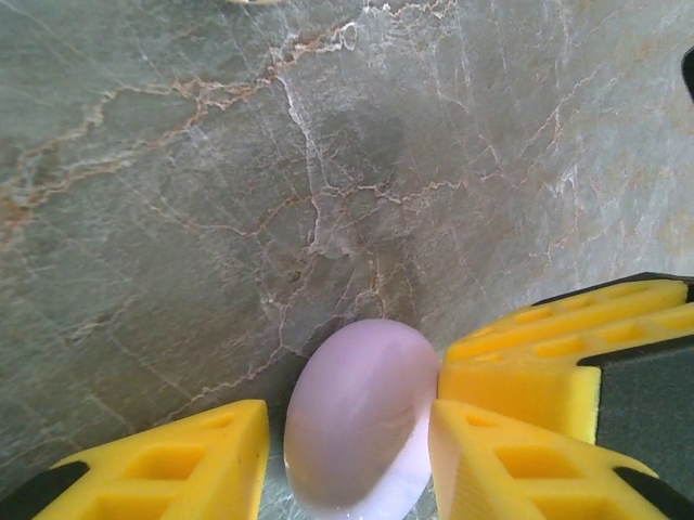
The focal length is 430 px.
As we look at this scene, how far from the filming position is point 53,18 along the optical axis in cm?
6.5

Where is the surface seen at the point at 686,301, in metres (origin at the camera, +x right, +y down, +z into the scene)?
(0.085, 0.010, 0.104)

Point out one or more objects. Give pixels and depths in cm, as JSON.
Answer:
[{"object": "lilac case", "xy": [358, 423], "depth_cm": 8.8}]

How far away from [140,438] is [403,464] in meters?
0.06

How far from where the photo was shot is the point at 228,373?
0.296 ft

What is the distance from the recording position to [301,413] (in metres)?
0.09

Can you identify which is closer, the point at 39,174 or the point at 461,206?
the point at 39,174

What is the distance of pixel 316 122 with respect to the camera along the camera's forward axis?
9.9 cm

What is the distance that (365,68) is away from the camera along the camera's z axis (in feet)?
0.35

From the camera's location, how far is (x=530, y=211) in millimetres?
174

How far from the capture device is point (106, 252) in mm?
73

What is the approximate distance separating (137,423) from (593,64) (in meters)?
0.24

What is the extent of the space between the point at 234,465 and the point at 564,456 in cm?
5.1

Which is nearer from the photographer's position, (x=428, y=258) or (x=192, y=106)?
(x=192, y=106)

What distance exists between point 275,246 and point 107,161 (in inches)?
1.45

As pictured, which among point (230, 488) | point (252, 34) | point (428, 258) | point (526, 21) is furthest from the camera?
point (526, 21)

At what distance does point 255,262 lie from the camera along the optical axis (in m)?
0.09

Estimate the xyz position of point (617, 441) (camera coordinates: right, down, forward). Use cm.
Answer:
(4.9, 3.2, 7.5)
